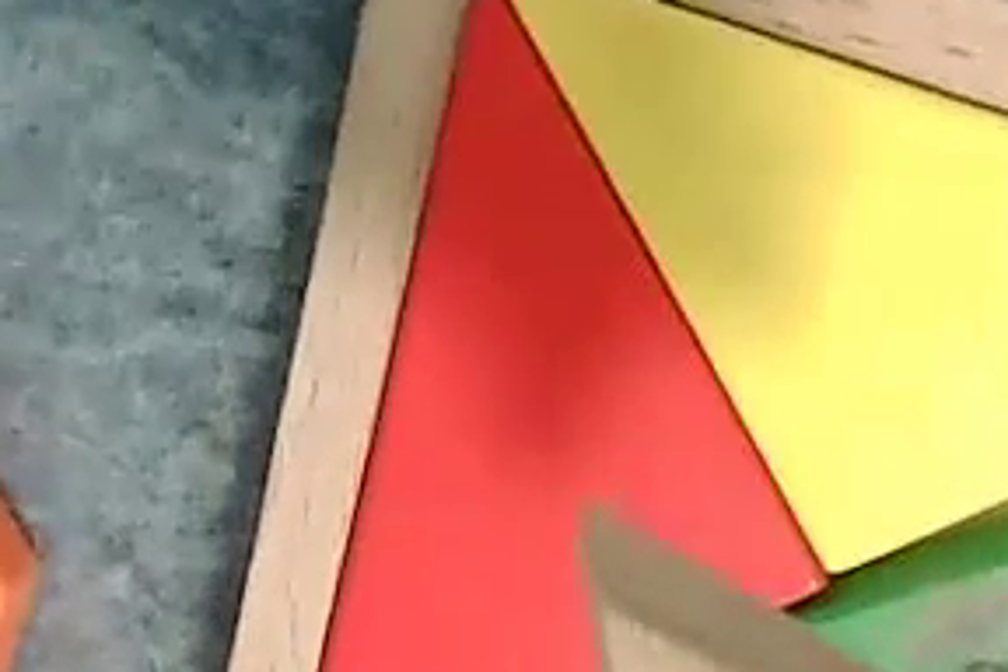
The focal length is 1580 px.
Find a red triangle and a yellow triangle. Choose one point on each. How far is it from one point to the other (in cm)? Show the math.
Red triangle: at (554, 390), depth ≈ 16.1 cm
Yellow triangle: at (936, 292), depth ≈ 15.4 cm
Offset across the image ≈ 3.9 cm
Depth offset = 16.1 − 15.4 = 0.7 cm
Distance = √(offset across the image² + depth offset²) = √(3.9² + 0.7²) = 4.0 cm
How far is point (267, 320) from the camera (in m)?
0.170
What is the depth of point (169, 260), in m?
0.167
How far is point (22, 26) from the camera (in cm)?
15.8
